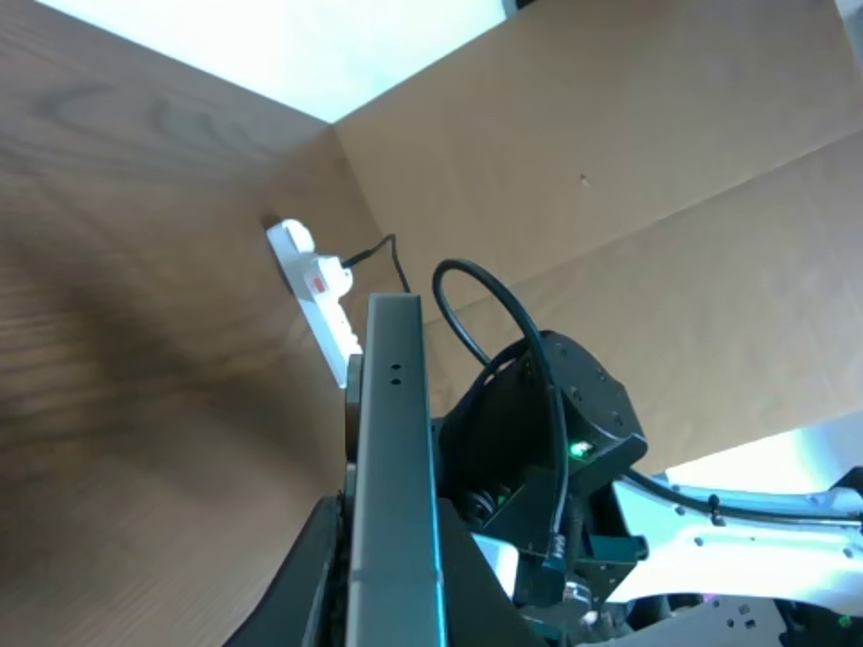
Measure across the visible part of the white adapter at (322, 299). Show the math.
Real size ≈ 6.2 cm
Endpoints: (303, 309), (350, 286)
Size in the image = √((350 - 303)² + (309 - 286)²) = 52 px
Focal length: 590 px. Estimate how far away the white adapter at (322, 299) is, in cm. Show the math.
Distance from the camera = focal length × real size / size in the image = 590 × 6.2 / 52 = 70.3 cm
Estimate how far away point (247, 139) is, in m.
0.746
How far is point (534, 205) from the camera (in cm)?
99.6
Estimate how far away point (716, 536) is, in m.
0.310
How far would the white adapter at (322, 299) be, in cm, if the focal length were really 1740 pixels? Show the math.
Distance from the camera = focal length × real size / size in the image = 1740 × 6.2 / 52 = 207.5 cm
